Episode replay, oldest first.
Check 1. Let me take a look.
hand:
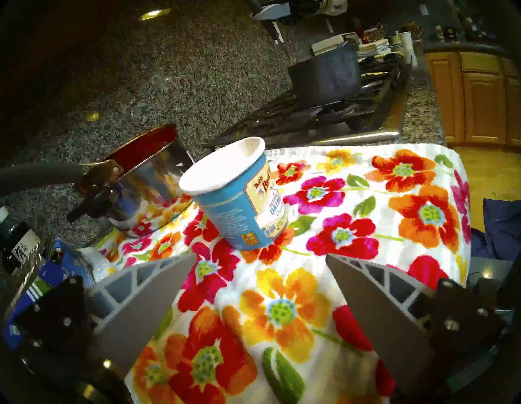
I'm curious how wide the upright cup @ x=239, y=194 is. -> 7 cm.
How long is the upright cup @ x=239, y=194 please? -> 11 cm.
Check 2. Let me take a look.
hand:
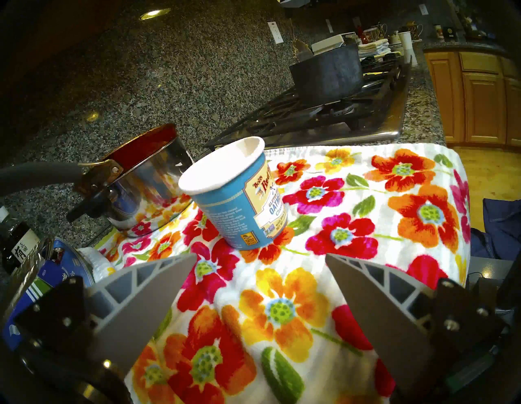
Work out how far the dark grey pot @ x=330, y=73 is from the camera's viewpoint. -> 35 cm.
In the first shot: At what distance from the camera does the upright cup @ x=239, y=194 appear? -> 15 cm.
